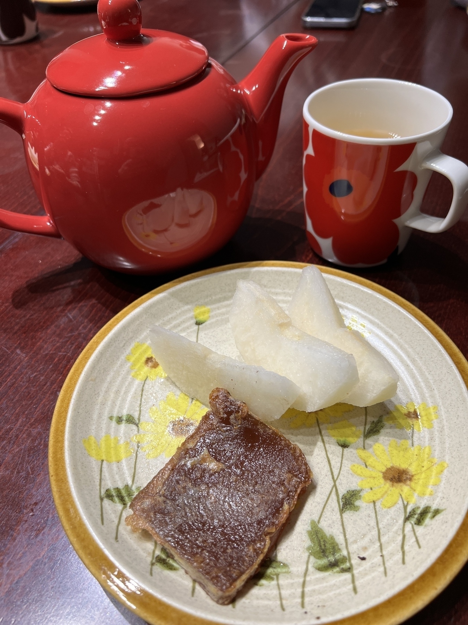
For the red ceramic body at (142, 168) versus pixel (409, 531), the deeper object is the red ceramic body at (142, 168).
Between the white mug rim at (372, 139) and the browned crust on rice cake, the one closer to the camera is the browned crust on rice cake.
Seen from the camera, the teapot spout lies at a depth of three hundred ninety-seven millimetres.
